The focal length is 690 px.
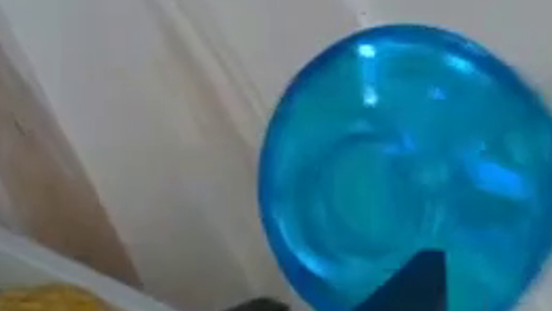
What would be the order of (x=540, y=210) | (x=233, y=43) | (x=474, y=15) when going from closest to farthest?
(x=540, y=210) < (x=474, y=15) < (x=233, y=43)

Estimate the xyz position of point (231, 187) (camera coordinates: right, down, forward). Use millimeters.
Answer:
(-15, 12, 268)

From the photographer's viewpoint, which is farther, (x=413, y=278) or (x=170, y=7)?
(x=170, y=7)

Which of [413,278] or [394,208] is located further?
[394,208]

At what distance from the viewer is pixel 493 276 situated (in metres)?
0.13

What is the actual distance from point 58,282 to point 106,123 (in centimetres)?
7.2

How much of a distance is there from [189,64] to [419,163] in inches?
6.35

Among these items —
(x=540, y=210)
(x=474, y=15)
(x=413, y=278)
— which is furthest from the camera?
(x=474, y=15)

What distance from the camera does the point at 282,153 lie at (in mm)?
151

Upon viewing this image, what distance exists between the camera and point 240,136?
265 millimetres

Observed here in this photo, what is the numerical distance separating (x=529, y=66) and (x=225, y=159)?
0.12m

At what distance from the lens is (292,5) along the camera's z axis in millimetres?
251

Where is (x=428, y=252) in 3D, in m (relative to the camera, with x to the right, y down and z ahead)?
(0.022, 0.014, 0.100)

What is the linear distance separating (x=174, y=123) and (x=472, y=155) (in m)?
0.17

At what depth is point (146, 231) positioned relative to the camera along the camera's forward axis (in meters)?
0.29

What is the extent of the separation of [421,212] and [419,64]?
3.0cm

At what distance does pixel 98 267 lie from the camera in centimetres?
30.5

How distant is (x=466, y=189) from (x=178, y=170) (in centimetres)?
16.9

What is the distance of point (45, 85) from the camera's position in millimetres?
319

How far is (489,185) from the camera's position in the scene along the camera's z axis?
0.419ft

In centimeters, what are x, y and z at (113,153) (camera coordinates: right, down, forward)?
(-6.3, -0.1, 30.0)

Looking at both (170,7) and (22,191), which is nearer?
(170,7)

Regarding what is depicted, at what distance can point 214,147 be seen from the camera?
0.27 metres
